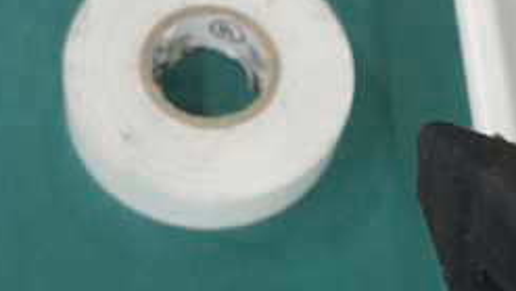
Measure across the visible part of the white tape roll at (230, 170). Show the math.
True size: about 7.3 cm
Edges: (63, 86), (352, 86)
Size in pixels = 352 - 63 = 289 px
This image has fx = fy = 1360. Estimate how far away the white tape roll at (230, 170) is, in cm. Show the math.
Distance = focal length * true size / size in pixels = 1360 * 7.3 / 289 = 34.4 cm
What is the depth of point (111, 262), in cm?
33.6
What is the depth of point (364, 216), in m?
0.347
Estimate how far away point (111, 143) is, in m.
0.335
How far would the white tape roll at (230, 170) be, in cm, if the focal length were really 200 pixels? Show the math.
Distance = focal length * true size / size in pixels = 200 * 7.3 / 289 = 5.1 cm
